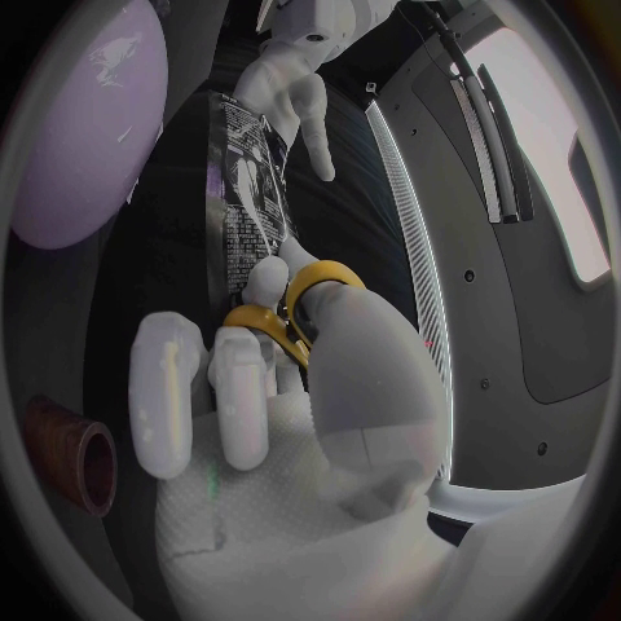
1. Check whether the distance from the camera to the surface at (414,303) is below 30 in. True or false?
false
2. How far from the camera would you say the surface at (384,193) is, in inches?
55.9 in
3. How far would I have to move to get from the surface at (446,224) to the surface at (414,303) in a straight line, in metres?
0.593 m
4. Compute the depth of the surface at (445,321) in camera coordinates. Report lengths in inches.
41.5 in
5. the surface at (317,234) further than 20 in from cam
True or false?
true
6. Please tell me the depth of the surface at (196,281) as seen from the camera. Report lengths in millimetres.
519 mm
